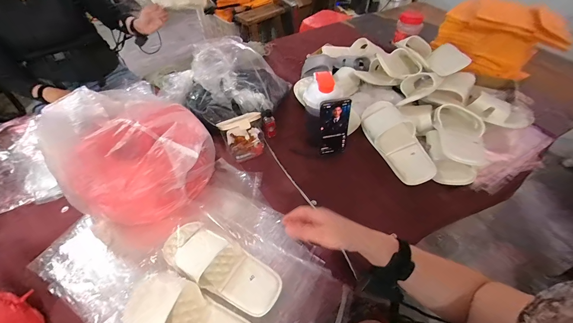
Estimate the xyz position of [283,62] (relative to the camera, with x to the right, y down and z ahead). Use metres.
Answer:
(-0.011, -0.388, 1.023)

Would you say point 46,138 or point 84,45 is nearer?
point 46,138

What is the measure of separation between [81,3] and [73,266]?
1.007 metres

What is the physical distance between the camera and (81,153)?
48.8cm

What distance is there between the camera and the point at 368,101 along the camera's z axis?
81.9 cm

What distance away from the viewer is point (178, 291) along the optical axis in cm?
43.2

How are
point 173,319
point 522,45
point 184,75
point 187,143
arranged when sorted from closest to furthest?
point 173,319 < point 187,143 < point 184,75 < point 522,45

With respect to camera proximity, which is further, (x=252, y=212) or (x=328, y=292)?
(x=252, y=212)

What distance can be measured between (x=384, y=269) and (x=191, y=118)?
517 mm

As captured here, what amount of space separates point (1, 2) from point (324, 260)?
124.9 centimetres

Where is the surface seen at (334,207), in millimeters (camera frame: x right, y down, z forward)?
(124, 118, 670)

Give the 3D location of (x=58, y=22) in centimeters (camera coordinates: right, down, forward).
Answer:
(-84.1, -51.0, 95.5)

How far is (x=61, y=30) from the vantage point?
971 millimetres

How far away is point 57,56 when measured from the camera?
98.8 cm

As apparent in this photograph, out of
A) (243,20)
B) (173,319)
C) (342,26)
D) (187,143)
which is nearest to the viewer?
(173,319)

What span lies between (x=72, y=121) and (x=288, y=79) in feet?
2.271

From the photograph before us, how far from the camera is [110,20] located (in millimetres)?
1134

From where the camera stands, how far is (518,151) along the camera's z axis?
77.6 cm

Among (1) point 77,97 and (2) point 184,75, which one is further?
(2) point 184,75

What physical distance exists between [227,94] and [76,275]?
0.558 meters

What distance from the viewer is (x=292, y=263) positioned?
49.6cm

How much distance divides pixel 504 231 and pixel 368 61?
1.366 m

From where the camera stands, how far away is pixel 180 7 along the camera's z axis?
100.0 centimetres
